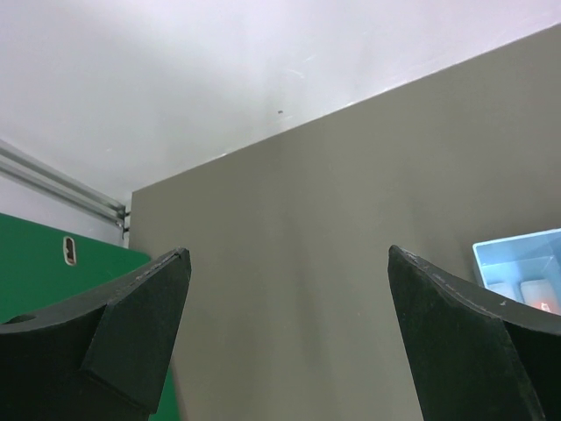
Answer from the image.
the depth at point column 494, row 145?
0.373 metres.
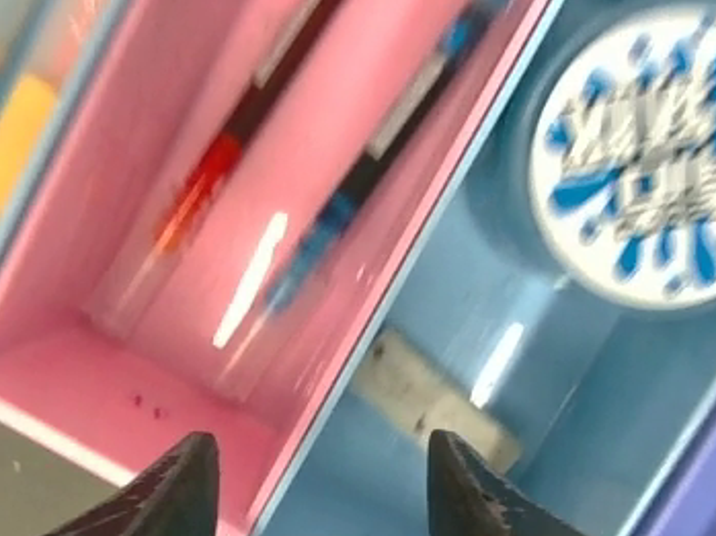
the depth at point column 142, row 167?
0.225 metres.
